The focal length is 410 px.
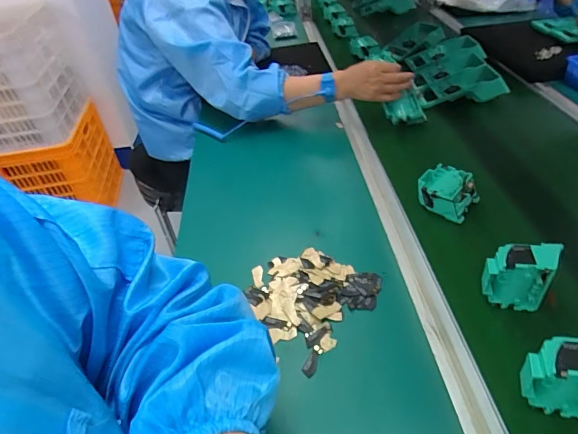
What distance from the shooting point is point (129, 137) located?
82.36 inches

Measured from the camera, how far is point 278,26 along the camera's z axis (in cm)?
132.2

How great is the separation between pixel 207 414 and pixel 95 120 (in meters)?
1.88

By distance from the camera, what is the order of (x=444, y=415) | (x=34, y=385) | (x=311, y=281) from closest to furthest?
(x=34, y=385) → (x=444, y=415) → (x=311, y=281)

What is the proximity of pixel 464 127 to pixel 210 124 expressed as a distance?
0.52 m

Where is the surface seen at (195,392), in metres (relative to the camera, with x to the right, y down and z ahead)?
(-0.060, 0.114, 0.271)

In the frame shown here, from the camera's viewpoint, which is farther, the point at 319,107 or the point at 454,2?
the point at 454,2

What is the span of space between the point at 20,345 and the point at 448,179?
0.55 metres

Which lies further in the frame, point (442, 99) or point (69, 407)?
point (442, 99)

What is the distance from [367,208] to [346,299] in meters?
0.19

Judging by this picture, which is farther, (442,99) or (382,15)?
(382,15)

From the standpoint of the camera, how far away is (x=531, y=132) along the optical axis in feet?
2.58

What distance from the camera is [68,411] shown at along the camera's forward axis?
0.24m

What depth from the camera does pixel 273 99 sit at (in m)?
0.77

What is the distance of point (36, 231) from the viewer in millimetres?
260

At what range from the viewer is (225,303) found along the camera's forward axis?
33.3cm

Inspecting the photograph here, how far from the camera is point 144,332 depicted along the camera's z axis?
309mm

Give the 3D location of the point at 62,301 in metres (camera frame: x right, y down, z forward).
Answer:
(-0.141, 0.053, 0.270)

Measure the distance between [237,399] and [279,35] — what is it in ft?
3.98

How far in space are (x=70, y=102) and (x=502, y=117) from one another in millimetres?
1545

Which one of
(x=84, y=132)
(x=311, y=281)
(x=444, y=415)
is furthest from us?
(x=84, y=132)

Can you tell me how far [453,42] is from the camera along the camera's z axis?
103.0 centimetres

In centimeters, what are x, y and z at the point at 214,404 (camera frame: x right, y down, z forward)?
(-4.8, 12.5, 27.8)
